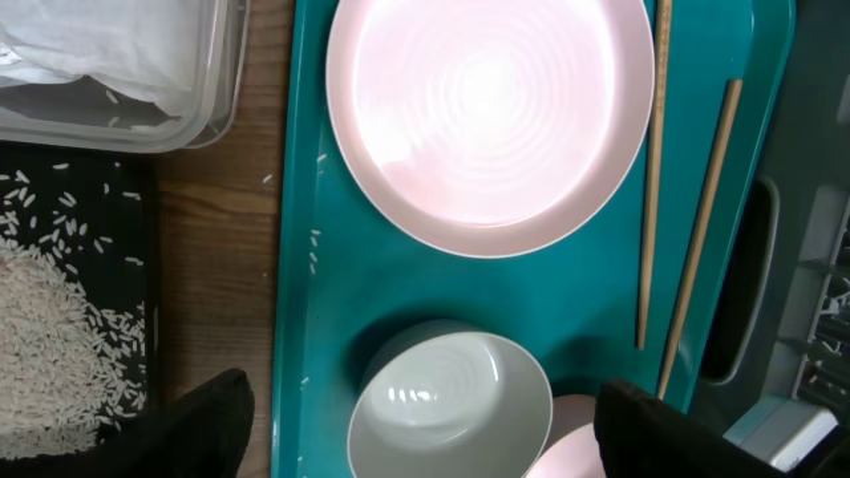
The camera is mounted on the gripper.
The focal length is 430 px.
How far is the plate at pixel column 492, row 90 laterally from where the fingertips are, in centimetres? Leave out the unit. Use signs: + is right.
3.8
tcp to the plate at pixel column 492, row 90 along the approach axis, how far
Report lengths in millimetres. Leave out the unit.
189
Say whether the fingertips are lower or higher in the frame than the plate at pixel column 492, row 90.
lower
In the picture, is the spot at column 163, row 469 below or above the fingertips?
below
